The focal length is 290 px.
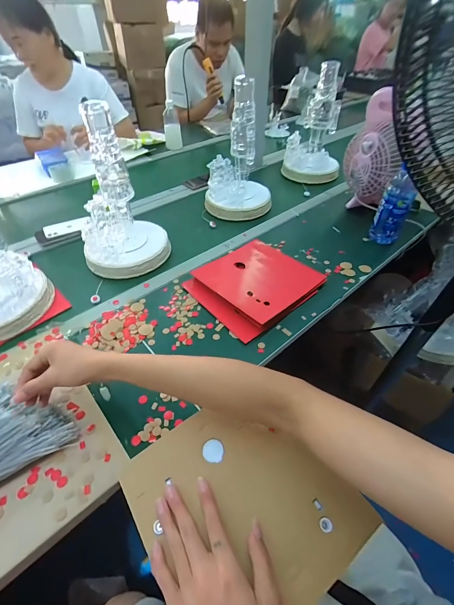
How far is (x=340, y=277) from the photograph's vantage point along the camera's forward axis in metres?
0.692

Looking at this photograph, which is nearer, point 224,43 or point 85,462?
point 85,462

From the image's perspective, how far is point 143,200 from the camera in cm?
96.4

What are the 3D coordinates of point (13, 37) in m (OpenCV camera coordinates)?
(-0.767, -0.950, 1.025)

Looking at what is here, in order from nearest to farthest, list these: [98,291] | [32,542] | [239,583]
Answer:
1. [239,583]
2. [32,542]
3. [98,291]

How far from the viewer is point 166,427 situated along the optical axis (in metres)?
0.438

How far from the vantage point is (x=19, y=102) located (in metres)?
1.219

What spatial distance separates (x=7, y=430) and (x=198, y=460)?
26.1 cm

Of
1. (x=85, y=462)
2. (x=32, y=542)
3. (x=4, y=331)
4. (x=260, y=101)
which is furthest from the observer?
(x=260, y=101)

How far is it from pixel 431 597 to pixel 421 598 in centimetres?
1.3

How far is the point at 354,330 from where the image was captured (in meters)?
0.915

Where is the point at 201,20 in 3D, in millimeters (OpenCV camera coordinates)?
(-125, -1393, 1408)

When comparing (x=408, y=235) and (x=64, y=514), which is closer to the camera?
(x=64, y=514)

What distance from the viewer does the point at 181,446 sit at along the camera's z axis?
0.383 meters

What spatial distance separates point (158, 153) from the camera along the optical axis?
131.2cm

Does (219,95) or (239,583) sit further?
(219,95)

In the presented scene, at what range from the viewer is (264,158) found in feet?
3.922

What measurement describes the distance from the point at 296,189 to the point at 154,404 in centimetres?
101.5

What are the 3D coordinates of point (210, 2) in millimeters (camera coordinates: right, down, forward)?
(-75, -1384, 1317)

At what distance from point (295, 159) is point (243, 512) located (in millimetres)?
1155

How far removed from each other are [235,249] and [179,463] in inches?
20.99

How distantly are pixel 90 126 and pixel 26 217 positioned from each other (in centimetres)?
78.9

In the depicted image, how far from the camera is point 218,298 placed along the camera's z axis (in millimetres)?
623
